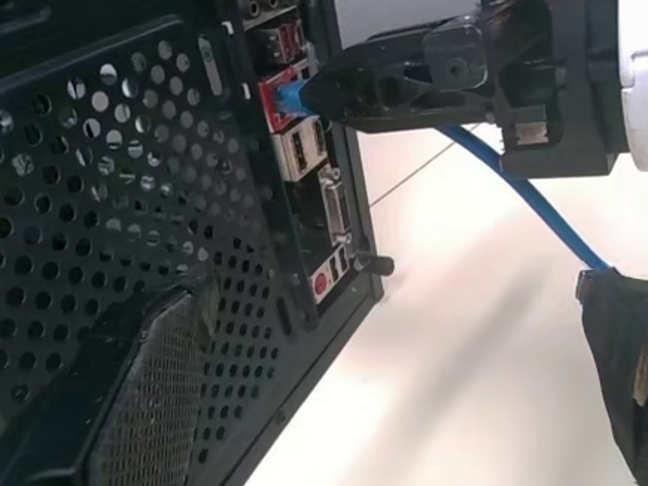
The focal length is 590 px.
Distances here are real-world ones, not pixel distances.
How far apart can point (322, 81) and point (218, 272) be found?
2.89 inches

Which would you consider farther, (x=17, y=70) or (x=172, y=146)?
(x=172, y=146)

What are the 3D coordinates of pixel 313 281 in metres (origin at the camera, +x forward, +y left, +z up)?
(0.258, 0.004, -0.017)

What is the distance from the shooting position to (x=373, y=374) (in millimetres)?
275

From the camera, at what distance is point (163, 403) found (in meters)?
0.078

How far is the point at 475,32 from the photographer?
128 millimetres

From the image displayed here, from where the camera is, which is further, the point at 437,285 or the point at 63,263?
the point at 437,285

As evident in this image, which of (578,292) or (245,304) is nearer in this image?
(578,292)

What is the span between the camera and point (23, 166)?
0.460 ft

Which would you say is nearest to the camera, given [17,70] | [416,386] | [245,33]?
[17,70]

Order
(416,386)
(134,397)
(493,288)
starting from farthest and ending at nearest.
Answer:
1. (493,288)
2. (416,386)
3. (134,397)

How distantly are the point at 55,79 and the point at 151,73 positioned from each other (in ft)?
0.100

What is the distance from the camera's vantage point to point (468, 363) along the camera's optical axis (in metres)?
0.270

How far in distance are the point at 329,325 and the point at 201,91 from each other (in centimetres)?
13.1

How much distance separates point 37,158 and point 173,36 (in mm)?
56

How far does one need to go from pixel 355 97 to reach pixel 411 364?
14.3 cm

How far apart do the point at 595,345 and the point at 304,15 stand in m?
0.176

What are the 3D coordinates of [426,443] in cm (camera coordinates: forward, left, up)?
(23.8, -4.2, -8.2)

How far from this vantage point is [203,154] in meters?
0.190

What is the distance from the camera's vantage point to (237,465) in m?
0.229

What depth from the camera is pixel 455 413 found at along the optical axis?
24.7cm

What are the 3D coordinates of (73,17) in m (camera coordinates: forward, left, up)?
(0.147, 0.062, 0.056)

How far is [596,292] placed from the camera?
0.314 feet
